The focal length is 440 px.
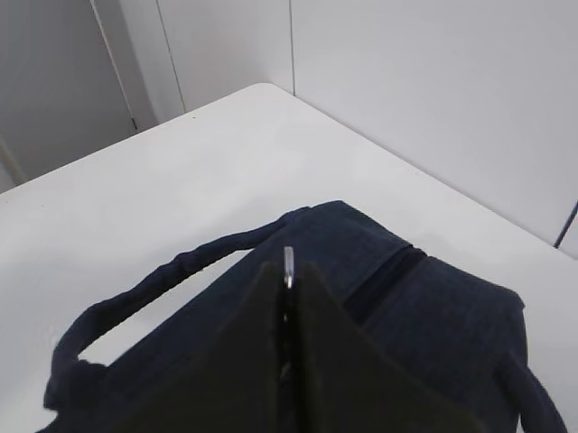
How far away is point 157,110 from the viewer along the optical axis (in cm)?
116.6

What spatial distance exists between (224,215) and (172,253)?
0.07 meters

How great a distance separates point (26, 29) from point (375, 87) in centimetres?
81.7

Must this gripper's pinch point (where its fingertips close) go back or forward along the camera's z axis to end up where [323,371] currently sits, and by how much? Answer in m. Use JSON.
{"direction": "back", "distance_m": 0.051}

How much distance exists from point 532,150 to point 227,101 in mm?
443

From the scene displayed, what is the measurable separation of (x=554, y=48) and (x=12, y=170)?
3.878 feet

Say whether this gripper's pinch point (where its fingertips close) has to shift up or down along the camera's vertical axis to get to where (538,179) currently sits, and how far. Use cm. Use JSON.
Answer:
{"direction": "up", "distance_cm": 4.4}

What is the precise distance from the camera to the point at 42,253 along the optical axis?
1.585 feet

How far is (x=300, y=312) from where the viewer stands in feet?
0.30

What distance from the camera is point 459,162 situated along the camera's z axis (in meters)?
0.48

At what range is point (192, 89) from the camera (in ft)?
3.06

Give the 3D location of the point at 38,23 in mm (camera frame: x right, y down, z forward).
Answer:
(-544, -379, 962)

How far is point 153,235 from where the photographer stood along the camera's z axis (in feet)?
1.60

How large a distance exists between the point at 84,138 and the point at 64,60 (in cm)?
23.5

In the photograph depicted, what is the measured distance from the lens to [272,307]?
9.2 cm

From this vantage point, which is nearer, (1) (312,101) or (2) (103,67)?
(1) (312,101)

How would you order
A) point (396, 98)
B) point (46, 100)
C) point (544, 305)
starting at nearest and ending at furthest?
point (544, 305), point (396, 98), point (46, 100)

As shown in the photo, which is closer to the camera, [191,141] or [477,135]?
[477,135]

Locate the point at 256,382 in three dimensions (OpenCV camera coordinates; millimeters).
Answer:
(-5, 28, 67)

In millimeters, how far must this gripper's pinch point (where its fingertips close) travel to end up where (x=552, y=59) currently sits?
341

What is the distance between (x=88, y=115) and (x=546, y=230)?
111.0cm

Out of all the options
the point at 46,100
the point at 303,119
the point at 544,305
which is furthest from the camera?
the point at 46,100

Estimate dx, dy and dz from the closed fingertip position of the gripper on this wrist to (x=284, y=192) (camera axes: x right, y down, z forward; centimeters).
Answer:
(-0.7, -3.4, 40.4)

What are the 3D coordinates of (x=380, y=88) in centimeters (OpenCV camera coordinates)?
(10.6, -13.1, 52.4)

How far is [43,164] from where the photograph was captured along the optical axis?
1.18 meters

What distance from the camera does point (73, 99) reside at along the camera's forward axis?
111.5 cm

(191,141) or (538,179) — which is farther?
(191,141)
